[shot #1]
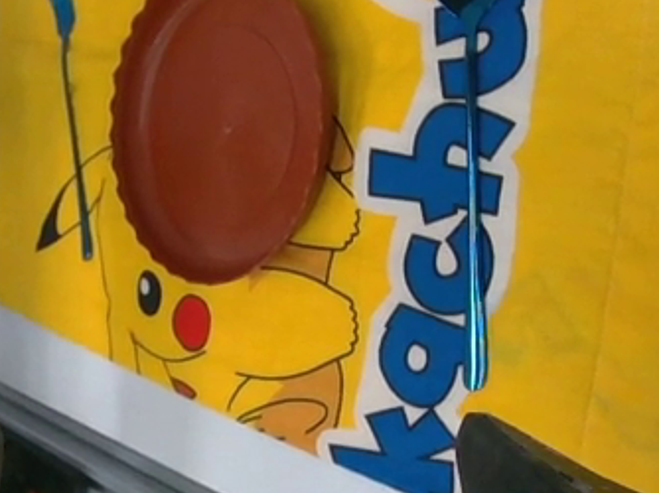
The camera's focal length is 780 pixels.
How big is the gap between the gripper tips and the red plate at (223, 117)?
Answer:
31.0 centimeters
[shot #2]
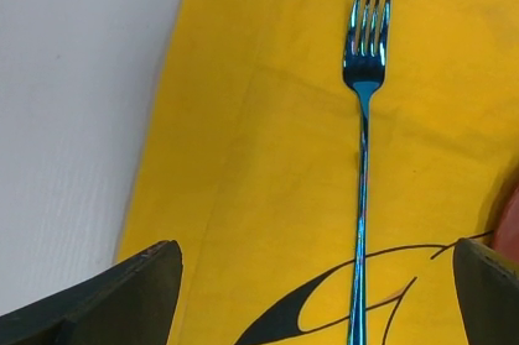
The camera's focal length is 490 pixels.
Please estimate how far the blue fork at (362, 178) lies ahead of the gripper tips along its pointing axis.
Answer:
10.1 centimeters
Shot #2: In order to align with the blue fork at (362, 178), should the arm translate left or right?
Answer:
right
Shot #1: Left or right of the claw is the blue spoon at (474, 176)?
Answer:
right
